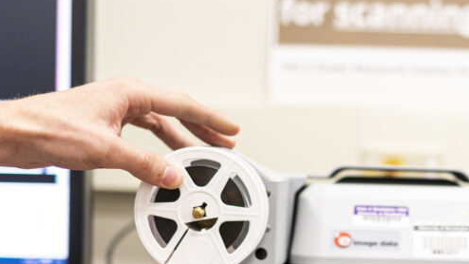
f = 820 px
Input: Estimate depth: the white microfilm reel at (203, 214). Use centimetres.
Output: 54.5 cm
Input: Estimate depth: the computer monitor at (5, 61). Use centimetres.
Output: 79.7 cm
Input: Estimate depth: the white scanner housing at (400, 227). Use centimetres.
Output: 57.6 cm
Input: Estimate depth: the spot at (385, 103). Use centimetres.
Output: 97.4 cm
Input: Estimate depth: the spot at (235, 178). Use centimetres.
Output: 54.7 cm
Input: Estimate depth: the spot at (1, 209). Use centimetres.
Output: 79.5 cm
